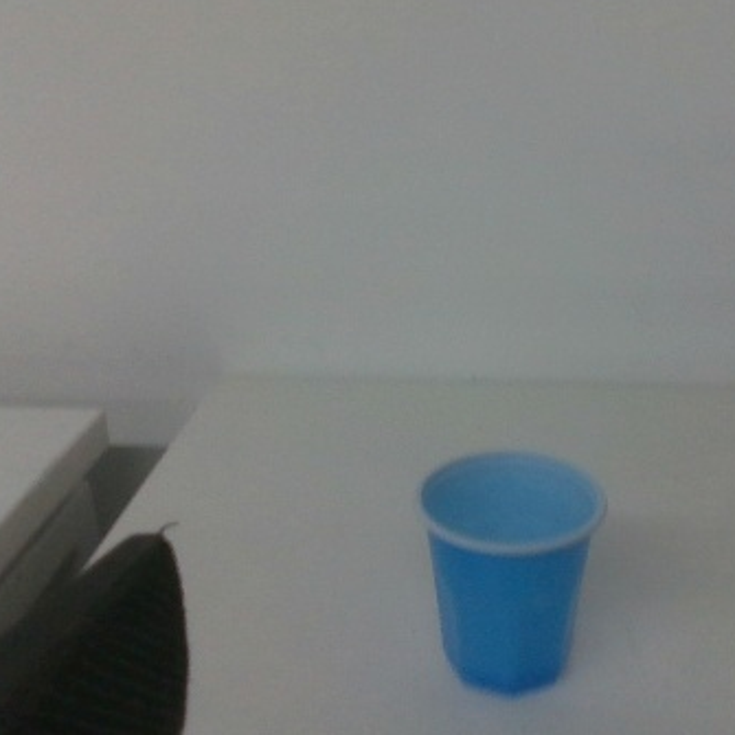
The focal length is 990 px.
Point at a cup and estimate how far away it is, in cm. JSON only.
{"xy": [512, 571], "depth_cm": 35.2}
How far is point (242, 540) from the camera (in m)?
0.478
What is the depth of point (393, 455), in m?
0.558
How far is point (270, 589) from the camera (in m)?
0.442
